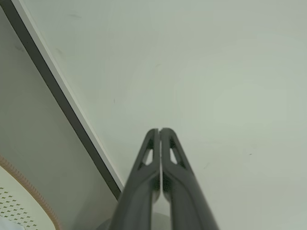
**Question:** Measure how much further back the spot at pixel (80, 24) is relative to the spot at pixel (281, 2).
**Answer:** Roughly 8.9 centimetres farther from the camera.

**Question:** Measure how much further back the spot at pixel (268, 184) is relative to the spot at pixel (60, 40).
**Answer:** Roughly 19.1 centimetres farther from the camera.

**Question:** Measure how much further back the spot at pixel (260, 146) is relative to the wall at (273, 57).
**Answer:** Roughly 15.5 centimetres farther from the camera.

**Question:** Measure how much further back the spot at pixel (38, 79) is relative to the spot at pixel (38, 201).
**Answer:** Roughly 27.9 centimetres farther from the camera.

